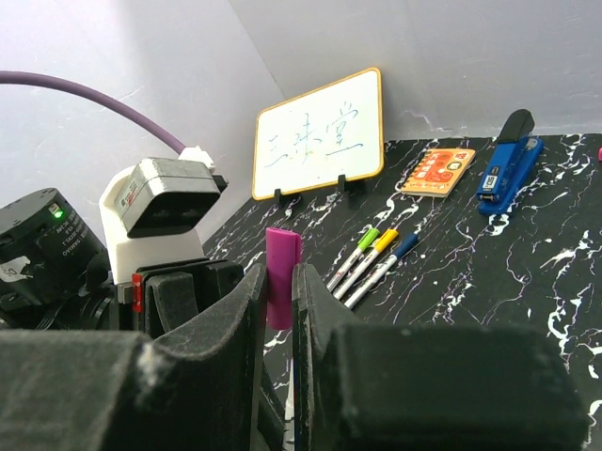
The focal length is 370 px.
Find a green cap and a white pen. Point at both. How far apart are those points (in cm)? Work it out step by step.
Green cap: at (371, 235), depth ~ 53.4 cm
White pen: at (391, 234), depth ~ 51.4 cm
Gap in the image plane ~ 2.5 cm
Depth gap = 53.4 - 51.4 = 2.0 cm
Distance = sqrt(gap in the image plane**2 + depth gap**2) = sqrt(2.5**2 + 2.0**2) = 3.2 cm
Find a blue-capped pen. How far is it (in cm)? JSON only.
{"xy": [404, 248], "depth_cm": 48.4}
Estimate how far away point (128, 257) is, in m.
0.195
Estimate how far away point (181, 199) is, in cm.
18.8
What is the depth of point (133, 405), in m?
0.030
